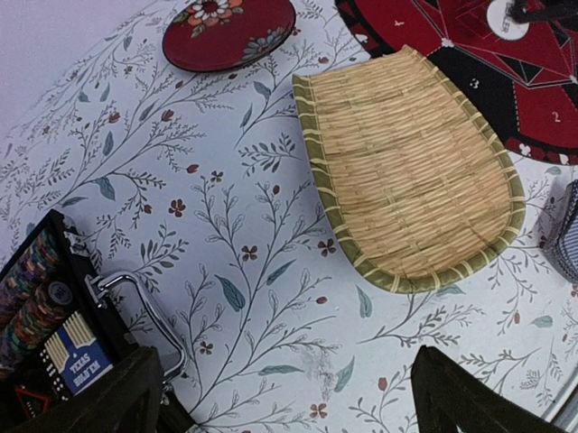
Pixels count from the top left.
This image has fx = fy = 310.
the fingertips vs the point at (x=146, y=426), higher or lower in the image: higher
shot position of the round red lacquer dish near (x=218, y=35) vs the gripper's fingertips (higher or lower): higher
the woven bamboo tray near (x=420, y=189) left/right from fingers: right 11.0 centimeters
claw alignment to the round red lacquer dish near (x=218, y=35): left 8.1 centimeters; up 13.9 centimeters
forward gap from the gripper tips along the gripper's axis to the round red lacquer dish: 30.9 centimeters
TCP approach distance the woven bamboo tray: 16.2 centimeters
